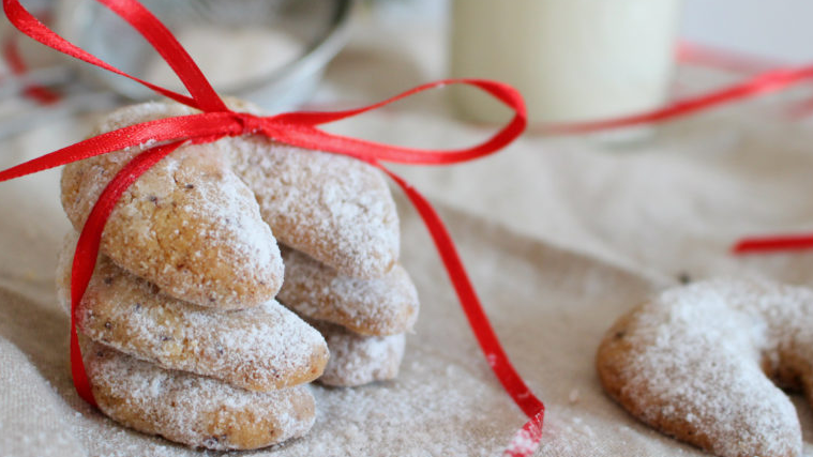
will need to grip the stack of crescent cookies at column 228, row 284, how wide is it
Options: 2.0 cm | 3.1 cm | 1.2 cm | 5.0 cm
5.0 cm
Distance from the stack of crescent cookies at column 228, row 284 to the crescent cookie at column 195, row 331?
0.9 cm
